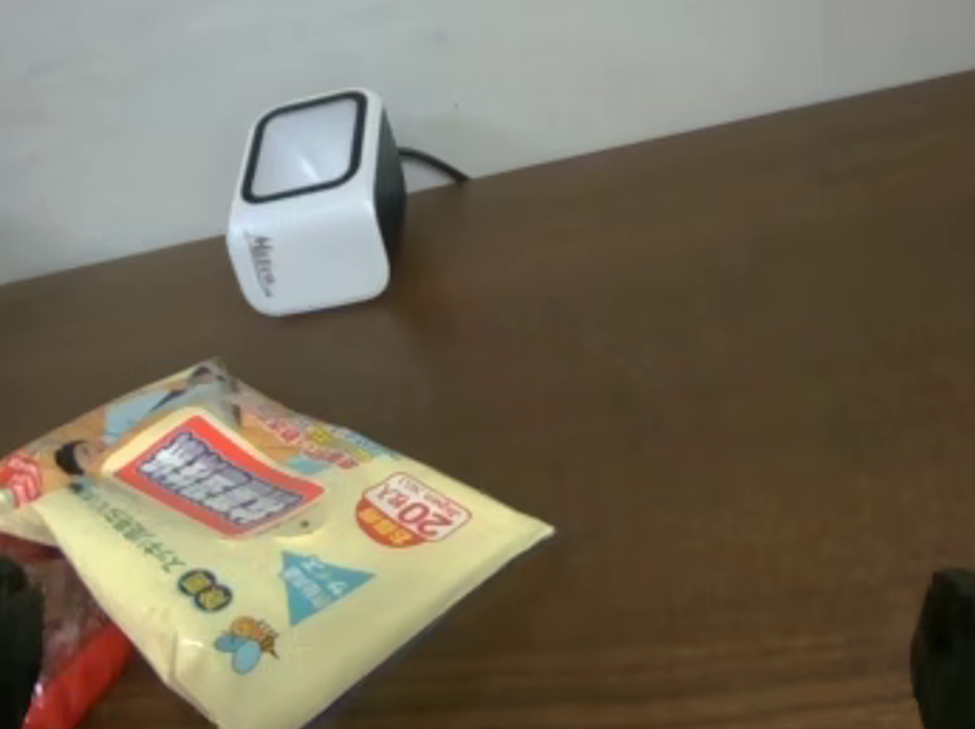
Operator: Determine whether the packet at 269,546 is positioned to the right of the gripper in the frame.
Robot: no
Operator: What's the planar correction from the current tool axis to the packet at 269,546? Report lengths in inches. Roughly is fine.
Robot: Go 3 in to the left and 5 in down.
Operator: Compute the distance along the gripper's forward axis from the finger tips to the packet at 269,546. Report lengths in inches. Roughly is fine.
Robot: About 7 in, forward only.
